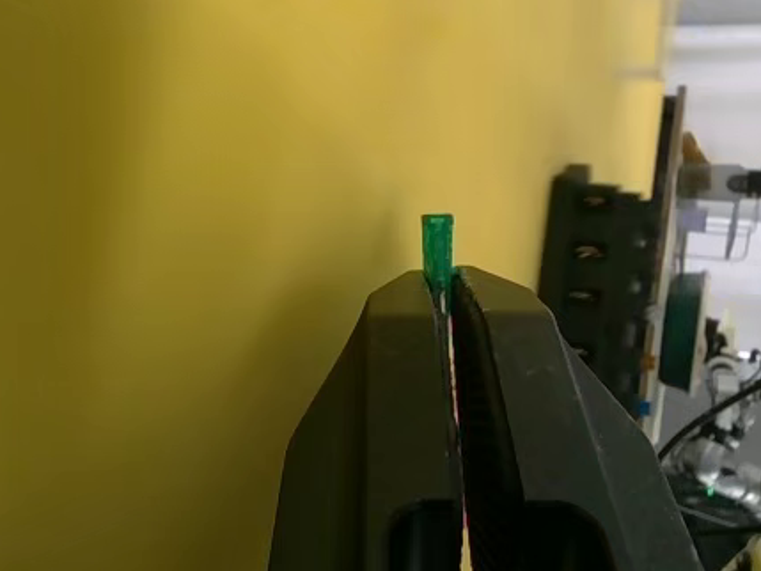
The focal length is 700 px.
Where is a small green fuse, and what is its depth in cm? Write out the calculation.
Location: (439, 247)
Endpoints: (437, 213), (437, 297)
Span in the image = 297 - 213 = 84 px
Physical span: about 1.1 cm
Distance from the camera = focal length * physical span / span in the image = 700 * 1.1 / 84 = 9.2 cm
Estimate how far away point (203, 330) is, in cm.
7.8
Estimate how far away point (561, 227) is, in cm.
22.3
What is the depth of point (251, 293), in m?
0.08
